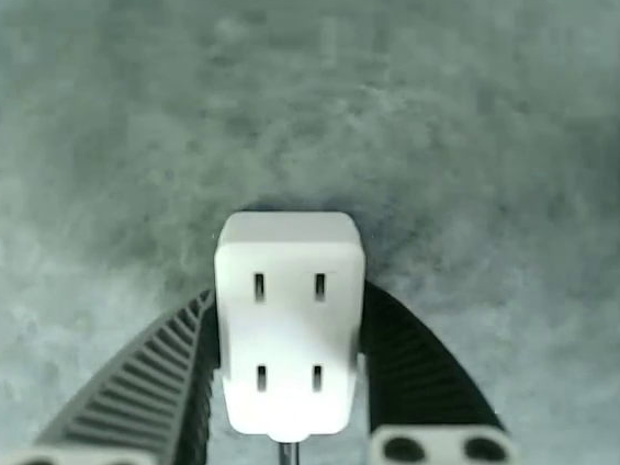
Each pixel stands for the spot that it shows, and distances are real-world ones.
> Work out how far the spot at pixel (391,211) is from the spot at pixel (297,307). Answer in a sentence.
The spot at pixel (391,211) and the spot at pixel (297,307) are 1.1 inches apart.
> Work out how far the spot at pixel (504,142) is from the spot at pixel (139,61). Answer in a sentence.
The spot at pixel (504,142) and the spot at pixel (139,61) are 2.9 inches apart.
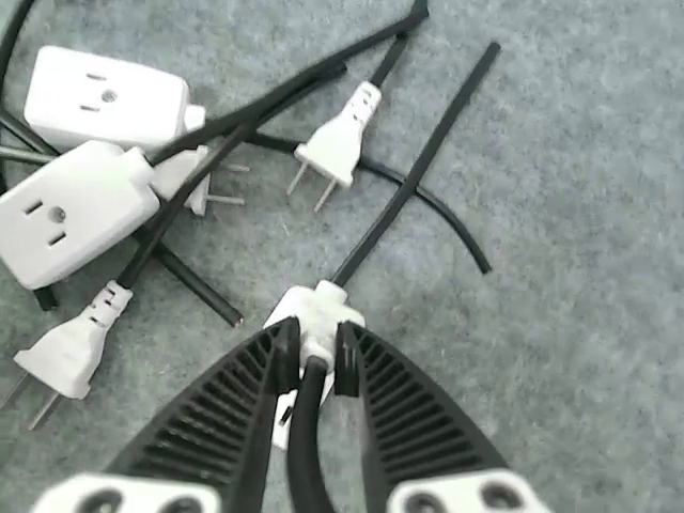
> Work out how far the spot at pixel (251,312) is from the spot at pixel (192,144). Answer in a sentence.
The spot at pixel (251,312) and the spot at pixel (192,144) are 2.5 inches apart.
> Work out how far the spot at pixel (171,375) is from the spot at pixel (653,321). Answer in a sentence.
The spot at pixel (171,375) and the spot at pixel (653,321) are 7.5 inches apart.
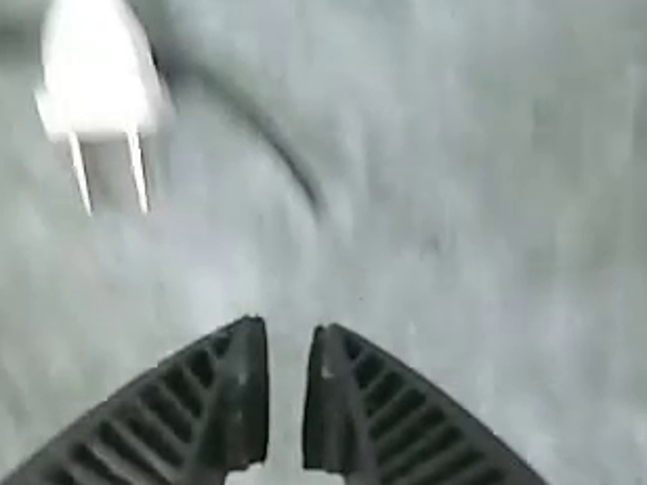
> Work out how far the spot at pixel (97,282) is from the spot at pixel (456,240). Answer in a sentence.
The spot at pixel (97,282) and the spot at pixel (456,240) are 2.9 inches apart.
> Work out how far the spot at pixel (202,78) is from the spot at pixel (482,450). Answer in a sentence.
The spot at pixel (202,78) and the spot at pixel (482,450) are 4.4 inches apart.
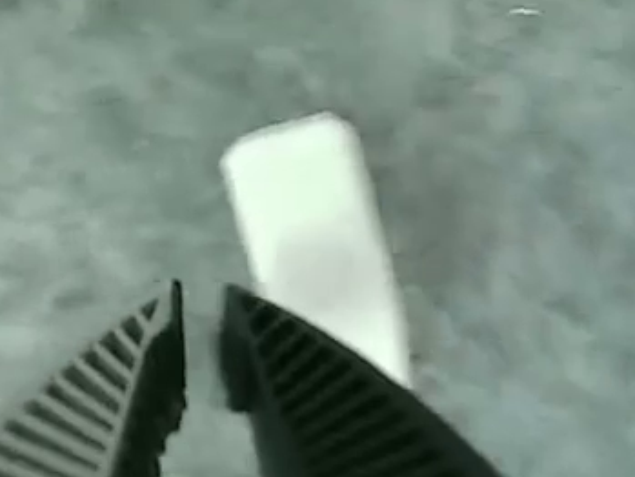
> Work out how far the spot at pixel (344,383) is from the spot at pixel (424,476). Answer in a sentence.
The spot at pixel (344,383) and the spot at pixel (424,476) are 0.8 inches apart.
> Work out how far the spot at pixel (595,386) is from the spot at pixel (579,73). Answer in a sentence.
The spot at pixel (595,386) and the spot at pixel (579,73) are 2.5 inches apart.
